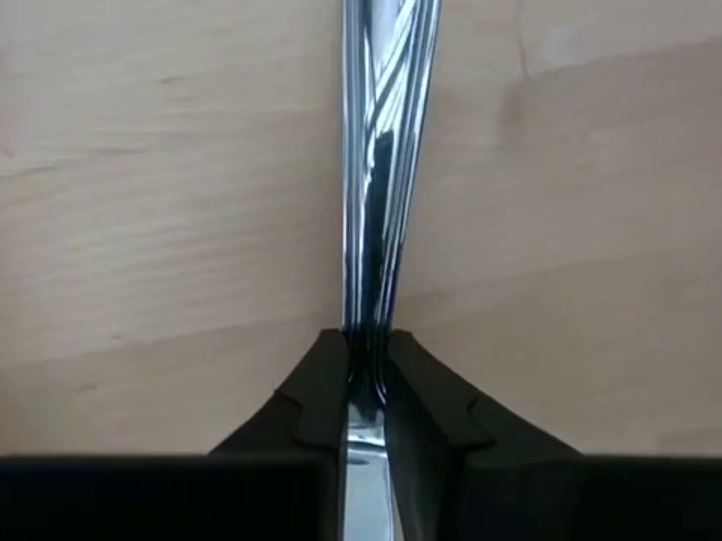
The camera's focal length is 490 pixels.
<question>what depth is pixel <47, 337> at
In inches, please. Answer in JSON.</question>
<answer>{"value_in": 4.9}</answer>
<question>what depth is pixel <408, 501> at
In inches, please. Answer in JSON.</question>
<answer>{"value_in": 3.3}</answer>
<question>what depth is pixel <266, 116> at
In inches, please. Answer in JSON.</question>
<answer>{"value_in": 4.7}</answer>
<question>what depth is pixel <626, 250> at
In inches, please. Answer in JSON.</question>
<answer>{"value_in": 5.1}</answer>
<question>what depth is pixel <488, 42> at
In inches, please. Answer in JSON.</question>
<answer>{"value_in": 4.7}</answer>
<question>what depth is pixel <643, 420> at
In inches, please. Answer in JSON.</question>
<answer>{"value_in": 5.3}</answer>
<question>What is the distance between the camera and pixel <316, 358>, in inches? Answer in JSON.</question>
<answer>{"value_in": 3.4}</answer>
